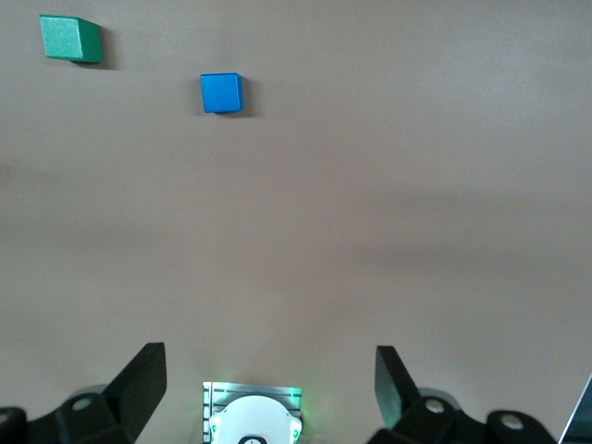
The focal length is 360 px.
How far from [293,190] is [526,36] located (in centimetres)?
40.4

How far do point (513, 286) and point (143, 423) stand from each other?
68.3cm

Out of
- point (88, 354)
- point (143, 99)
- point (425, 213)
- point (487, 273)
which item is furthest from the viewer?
point (88, 354)

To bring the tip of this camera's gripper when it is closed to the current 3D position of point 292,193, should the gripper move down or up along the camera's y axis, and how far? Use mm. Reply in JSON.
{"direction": "up", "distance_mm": 108}

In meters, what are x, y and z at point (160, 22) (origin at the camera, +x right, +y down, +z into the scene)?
(-0.193, -0.281, 0.496)

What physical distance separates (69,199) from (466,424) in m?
0.64

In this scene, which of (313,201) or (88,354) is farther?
(88,354)

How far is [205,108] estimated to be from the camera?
48.7 centimetres

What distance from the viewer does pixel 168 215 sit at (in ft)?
1.94

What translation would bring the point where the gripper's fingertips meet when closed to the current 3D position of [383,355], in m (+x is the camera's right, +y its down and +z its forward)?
(0.044, -0.009, -0.026)

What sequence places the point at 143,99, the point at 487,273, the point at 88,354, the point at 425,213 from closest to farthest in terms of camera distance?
the point at 143,99 → the point at 425,213 → the point at 487,273 → the point at 88,354

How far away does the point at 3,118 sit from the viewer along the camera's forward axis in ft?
1.76

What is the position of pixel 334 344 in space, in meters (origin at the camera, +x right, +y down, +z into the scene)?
(0.068, 0.230, 0.680)

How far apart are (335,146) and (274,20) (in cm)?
19.7

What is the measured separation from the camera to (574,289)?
0.65 metres

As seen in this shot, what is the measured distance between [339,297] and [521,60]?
46.7 cm

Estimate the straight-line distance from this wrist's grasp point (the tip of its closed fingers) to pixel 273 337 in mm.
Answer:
533

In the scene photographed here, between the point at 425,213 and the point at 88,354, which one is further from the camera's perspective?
the point at 88,354

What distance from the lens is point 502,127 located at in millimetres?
550

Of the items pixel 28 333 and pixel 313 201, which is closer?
pixel 313 201

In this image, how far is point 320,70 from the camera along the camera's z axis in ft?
1.71

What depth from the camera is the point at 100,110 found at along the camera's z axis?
1.752 ft

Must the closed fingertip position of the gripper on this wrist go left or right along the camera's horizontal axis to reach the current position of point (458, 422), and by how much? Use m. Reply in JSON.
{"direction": "right", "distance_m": 0.056}

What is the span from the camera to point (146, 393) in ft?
0.43

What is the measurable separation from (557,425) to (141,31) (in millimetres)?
1073

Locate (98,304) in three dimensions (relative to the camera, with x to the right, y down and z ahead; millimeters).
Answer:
(-363, 148, 646)

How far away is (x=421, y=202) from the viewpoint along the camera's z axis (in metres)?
0.59
